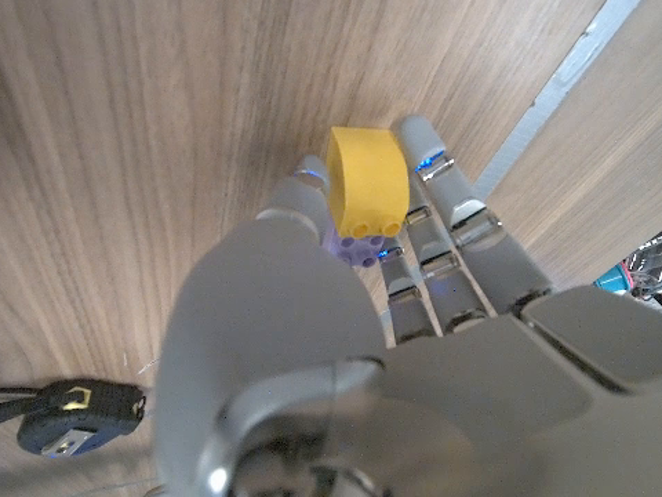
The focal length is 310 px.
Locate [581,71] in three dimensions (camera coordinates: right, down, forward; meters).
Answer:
(0.131, -0.085, 0.161)

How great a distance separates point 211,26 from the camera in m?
0.11

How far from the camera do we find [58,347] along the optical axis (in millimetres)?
211

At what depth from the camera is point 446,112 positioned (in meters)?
0.16

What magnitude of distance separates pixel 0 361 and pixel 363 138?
0.27 m

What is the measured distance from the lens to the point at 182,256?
0.18 metres

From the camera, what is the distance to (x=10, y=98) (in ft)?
0.38

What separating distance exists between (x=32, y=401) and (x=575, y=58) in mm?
391

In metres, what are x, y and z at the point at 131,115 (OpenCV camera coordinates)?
(-0.079, -0.048, 0.127)

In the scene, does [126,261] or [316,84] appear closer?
[316,84]

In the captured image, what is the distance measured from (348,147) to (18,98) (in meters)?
0.12

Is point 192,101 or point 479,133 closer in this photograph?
point 192,101

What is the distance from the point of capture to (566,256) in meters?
0.30

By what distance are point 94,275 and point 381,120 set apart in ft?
0.58

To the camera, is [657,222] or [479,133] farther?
[657,222]

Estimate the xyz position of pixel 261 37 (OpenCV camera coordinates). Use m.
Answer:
(-0.026, -0.072, 0.119)

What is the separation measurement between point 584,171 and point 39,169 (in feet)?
1.03

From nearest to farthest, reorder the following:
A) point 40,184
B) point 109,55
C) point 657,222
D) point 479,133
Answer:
point 109,55, point 40,184, point 479,133, point 657,222

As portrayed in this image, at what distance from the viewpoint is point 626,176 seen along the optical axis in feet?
0.76

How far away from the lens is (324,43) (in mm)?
125

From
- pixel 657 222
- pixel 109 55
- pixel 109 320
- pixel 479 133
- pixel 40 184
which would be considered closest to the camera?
pixel 109 55

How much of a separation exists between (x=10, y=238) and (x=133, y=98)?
9.4 centimetres

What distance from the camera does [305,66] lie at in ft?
0.42
